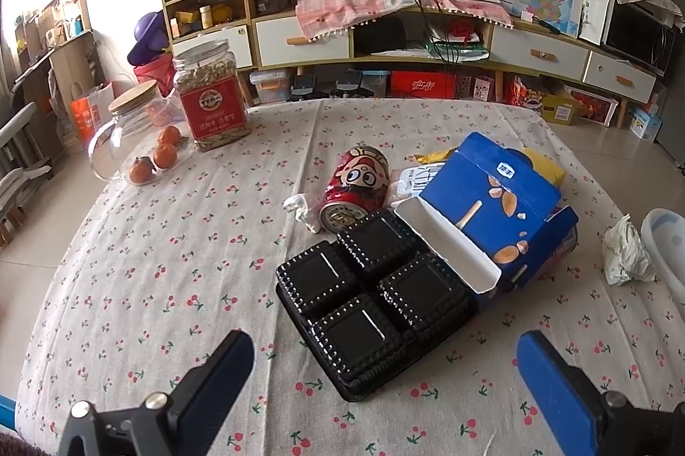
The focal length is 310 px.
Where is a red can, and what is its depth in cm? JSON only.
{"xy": [359, 184], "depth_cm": 27.0}
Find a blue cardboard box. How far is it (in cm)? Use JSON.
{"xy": [486, 191], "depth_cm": 21.6}
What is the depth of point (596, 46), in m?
0.958
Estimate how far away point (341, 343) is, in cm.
18.7
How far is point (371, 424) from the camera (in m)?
0.183
